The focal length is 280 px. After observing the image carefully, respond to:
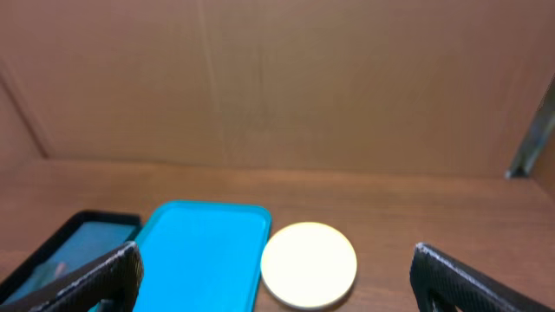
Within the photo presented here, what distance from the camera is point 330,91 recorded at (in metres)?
0.719

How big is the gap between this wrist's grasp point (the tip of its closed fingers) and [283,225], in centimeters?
59.3

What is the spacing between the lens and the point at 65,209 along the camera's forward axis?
77.5 cm

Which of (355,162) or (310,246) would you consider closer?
(310,246)

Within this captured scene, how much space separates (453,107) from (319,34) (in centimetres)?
37.7

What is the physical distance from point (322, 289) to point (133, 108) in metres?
0.731

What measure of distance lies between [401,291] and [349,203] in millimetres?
248

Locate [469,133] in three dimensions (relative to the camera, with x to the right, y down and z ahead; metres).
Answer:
(0.499, -0.056, 0.715)

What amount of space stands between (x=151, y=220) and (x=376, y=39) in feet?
2.251

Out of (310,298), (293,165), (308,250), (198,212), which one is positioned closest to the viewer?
(310,298)

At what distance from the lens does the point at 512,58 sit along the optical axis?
608 mm

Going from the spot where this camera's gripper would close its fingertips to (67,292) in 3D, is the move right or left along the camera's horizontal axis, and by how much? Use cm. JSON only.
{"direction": "left", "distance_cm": 4.6}

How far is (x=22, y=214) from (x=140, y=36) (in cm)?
58.7

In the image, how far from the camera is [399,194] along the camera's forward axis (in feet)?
2.424

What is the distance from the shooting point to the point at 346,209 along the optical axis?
70.4 cm

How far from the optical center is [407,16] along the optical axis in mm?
599

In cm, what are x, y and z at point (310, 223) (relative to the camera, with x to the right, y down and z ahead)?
(8.0, 15.2, 62.6)

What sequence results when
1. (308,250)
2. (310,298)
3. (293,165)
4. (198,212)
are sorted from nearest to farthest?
(310,298) < (308,250) < (198,212) < (293,165)

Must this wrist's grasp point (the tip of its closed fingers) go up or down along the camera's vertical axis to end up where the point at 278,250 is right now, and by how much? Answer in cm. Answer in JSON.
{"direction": "down", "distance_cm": 16.8}

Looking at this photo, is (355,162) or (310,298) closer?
(310,298)

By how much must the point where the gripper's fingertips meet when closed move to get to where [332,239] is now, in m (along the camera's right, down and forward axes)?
(0.122, 0.144, 0.499)

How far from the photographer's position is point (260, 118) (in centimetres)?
79.7

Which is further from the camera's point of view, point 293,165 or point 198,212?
point 293,165

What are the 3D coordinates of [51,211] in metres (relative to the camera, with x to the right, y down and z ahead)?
(-0.619, 0.156, 0.772)

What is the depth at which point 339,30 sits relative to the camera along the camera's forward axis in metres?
0.639

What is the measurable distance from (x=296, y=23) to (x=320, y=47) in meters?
0.078

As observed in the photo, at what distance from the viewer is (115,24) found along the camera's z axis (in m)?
0.720
